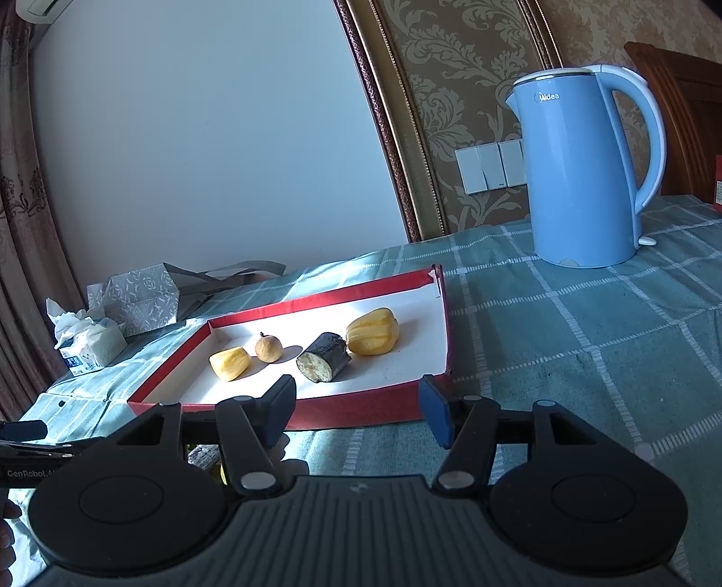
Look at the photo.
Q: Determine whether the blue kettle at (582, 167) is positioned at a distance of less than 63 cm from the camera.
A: yep
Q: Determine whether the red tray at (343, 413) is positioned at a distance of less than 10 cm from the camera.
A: nope
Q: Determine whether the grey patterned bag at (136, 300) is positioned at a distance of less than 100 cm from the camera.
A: yep
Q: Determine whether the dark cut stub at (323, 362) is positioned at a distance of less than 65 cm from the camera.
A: yep
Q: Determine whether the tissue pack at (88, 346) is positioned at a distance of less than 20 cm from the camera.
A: nope
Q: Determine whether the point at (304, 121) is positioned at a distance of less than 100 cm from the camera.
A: yep
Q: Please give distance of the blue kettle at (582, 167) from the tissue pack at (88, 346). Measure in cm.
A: around 79.8 cm
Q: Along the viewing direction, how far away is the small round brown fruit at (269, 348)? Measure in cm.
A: around 33.4 cm
